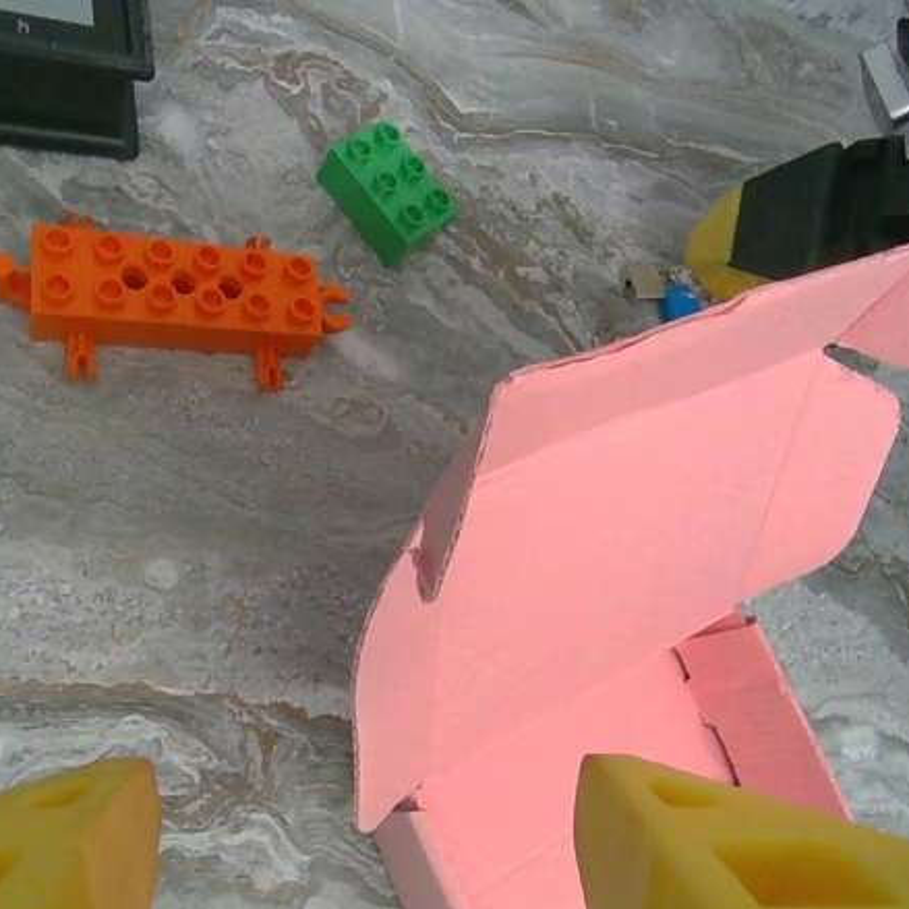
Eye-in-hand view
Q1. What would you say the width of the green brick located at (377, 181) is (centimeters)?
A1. My estimate is 4.9 cm.

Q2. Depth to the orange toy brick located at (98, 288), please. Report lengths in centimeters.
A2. Its depth is about 25.4 cm.

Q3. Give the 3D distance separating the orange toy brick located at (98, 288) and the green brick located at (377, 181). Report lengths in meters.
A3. Estimated: 0.118 m.

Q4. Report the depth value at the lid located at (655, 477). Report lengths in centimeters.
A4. 21.8 cm from the camera.

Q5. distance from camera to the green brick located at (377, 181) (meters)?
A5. Close to 0.309 m.

